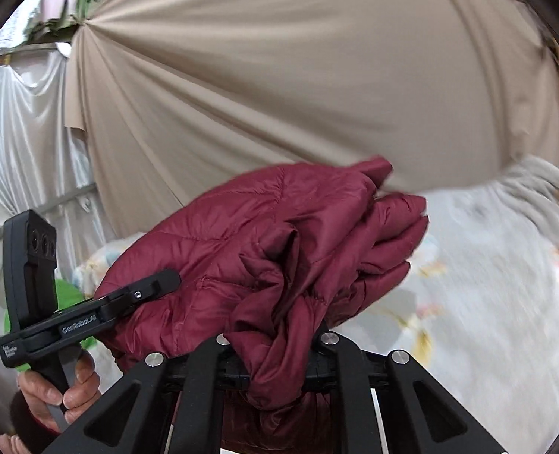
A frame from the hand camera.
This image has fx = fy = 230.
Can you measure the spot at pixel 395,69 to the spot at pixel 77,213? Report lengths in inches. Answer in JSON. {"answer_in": 42.2}
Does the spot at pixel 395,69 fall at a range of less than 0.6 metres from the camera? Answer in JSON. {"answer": true}
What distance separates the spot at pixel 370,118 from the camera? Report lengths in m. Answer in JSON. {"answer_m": 0.463}
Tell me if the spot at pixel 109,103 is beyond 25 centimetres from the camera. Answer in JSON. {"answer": true}
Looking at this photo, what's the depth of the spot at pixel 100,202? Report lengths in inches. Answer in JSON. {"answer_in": 28.6}
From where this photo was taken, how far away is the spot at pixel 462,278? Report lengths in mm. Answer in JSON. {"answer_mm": 289}
